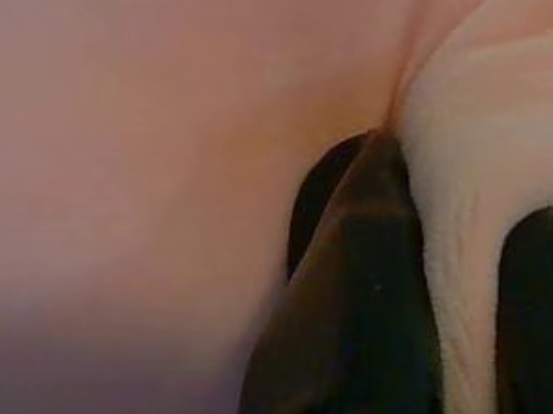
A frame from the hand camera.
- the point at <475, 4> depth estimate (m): 0.098
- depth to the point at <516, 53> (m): 0.092
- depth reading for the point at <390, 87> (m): 0.102
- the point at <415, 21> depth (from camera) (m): 0.103
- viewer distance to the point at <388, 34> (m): 0.102
